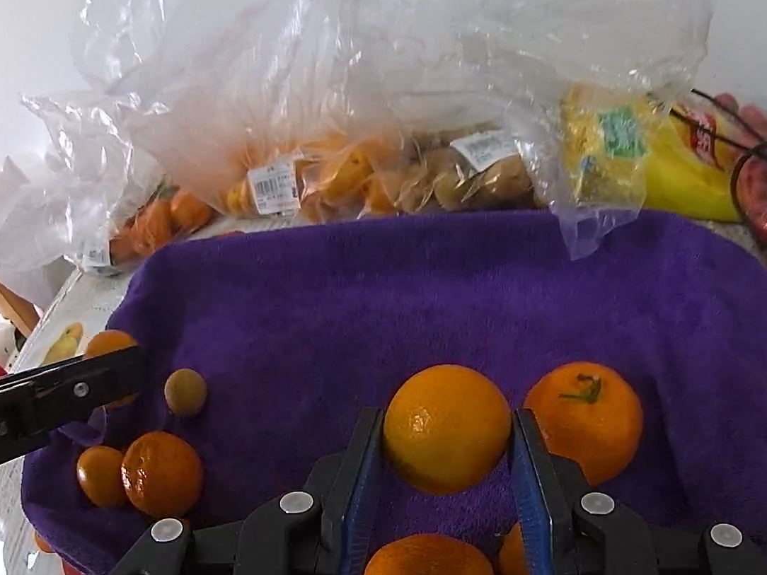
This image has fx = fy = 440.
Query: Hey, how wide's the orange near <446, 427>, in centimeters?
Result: 3.2 cm
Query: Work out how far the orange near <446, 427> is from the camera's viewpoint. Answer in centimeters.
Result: 10.2 cm
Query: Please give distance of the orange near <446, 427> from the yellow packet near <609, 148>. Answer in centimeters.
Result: 19.5 cm
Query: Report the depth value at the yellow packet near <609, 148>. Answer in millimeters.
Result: 225 mm
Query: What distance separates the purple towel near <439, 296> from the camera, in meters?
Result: 0.227 m
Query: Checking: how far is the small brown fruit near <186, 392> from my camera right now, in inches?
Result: 7.4 in
